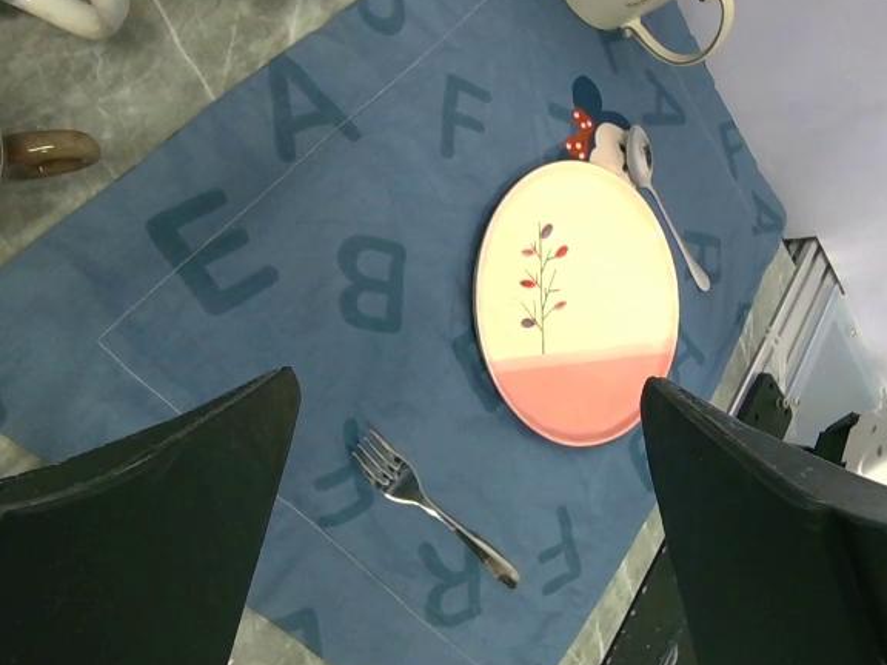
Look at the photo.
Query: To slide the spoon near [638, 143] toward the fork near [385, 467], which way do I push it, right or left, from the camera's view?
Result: left
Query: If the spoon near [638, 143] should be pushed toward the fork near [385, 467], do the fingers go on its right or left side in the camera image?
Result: right
